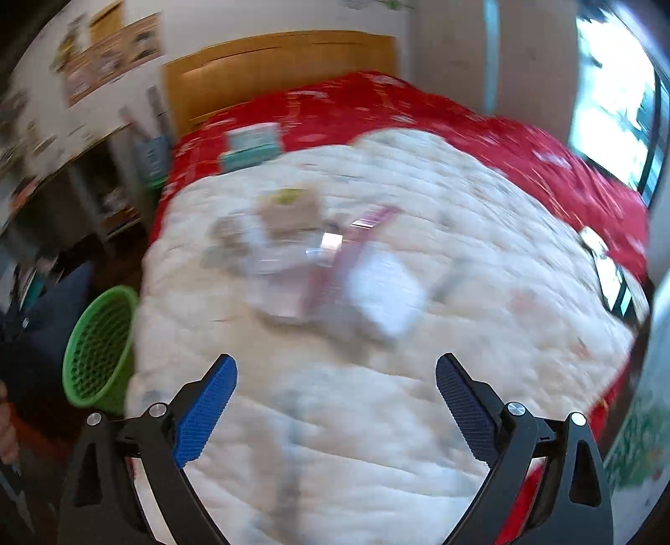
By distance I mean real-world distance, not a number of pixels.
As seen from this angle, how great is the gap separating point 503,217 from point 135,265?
66.63 inches

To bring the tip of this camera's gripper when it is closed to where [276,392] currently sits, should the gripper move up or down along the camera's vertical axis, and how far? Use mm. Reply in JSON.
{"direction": "down", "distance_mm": 44}

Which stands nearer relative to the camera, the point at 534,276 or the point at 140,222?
the point at 534,276

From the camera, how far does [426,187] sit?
0.425 metres

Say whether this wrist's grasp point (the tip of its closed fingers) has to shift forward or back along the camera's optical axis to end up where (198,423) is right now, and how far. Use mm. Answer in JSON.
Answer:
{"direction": "back", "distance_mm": 60}

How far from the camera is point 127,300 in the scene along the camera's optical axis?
38.6 centimetres

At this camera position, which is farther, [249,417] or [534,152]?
[534,152]

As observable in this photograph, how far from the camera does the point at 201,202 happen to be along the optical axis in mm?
422

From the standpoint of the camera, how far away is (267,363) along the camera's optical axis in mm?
198

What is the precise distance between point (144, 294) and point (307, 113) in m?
1.207

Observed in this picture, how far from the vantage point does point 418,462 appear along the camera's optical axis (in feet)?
0.457

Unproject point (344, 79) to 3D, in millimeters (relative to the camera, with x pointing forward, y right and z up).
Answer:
(1343, 72, 1404)

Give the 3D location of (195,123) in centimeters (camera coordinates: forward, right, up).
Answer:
(128.4, -92.5, 107.7)

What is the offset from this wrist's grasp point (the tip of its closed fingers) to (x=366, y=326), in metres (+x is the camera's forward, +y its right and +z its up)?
(0.075, 0.025, 0.003)

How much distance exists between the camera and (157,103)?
112.5 cm

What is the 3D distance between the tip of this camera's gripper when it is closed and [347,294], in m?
0.074

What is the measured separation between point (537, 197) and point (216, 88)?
1.813 m

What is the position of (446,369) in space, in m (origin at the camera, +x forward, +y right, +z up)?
(0.098, 0.047, -0.036)

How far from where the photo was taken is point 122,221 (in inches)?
47.59

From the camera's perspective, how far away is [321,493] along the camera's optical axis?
0.122m

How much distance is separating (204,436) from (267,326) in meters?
0.154

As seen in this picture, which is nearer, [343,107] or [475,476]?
[475,476]

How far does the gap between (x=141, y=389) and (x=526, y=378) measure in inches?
14.14

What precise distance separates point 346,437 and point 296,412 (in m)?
0.041

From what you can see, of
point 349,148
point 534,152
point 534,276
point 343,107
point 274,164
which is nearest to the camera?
point 534,276

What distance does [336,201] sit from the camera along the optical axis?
0.398 m

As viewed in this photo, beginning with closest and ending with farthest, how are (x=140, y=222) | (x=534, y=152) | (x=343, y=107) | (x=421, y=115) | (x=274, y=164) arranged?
(x=274, y=164) → (x=534, y=152) → (x=421, y=115) → (x=343, y=107) → (x=140, y=222)
